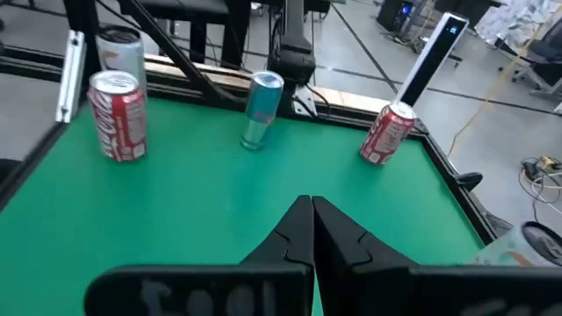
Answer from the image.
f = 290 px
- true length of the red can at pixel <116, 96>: 0.129m
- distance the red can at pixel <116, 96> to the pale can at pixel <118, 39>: 0.096m
